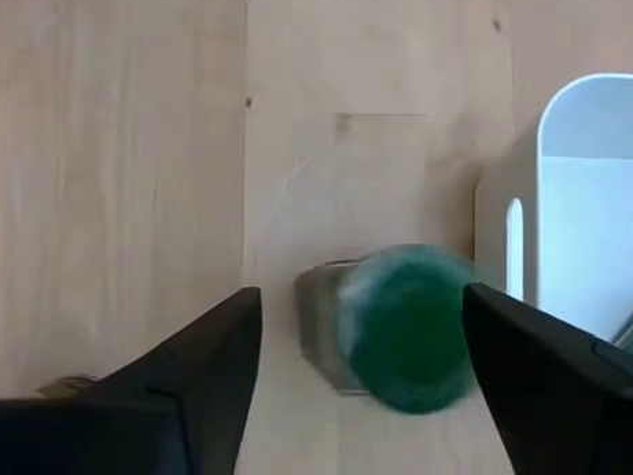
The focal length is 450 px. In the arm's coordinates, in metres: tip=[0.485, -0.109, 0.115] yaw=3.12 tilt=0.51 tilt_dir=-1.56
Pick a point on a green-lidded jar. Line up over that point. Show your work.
Green-lidded jar: at (404, 330)
Going straight down, the gripper lands at: (356, 304)
Offset right in the image ≈ 0.013 m
Offset up in the image ≈ -0.007 m
Image right, in the arm's axes = (cos(yaw), sin(yaw)) = (cos(3.12), sin(3.12)) = (-1.000, 0.022)
Image up, in the arm's axes = (-sin(yaw), cos(yaw)) = (-0.022, -1.000)
Move = offset right × image right + offset up × image up = 0.013 × (-1.000, 0.022) + (-0.007) × (-0.022, -1.000) = (-0.013, 0.007) m
Goal = tip + move = (0.485, -0.109) + (-0.013, 0.007) = (0.472, -0.102) m
Distance to move = √((-0.013)² + 0.007²) = 0.015 m
Lined up to begin with (within 0.02 m)? 0.015 < 0.02, so yes
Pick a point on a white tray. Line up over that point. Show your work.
White tray: at (618, 159)
Going straight down, the gripper lands at: (356, 304)
Offset right in the image ≈ 0.140 m
Offset up in the image ≈ 0.071 m
Image right, in the arm's axes = (cos(yaw), sin(yaw)) = (cos(3.12), sin(3.12)) = (-1.000, 0.022)
Image up, in the arm's axes = (-sin(yaw), cos(yaw)) = (-0.022, -1.000)
Move = offset right × image right + offset up × image up = 0.140 × (-1.000, 0.022) + 0.071 × (-0.022, -1.000) = (-0.142, -0.068) m
Goal = tip + move = (0.485, -0.109) + (-0.142, -0.068) = (0.343, -0.177) m
Distance to move = √((-0.142)² + (-0.068)²) = 0.157 m
Lined up to begin with (within 0.02 m)? 0.157 ≥ 0.02, so no
